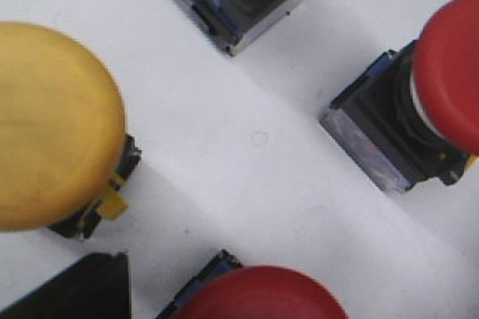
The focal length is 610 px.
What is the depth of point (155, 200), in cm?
18.4
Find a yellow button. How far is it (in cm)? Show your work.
Pixel: (26, 114)
Opposite edges: (25, 24), (25, 228)
Apparent size = 228 - 24 = 204 px
Actual size: about 3.7 cm
Distance from the camera = focal length * actual size / apparent size = 610 * 3.7 / 204 = 11.1 cm
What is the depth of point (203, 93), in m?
0.193
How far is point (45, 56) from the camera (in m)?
0.112
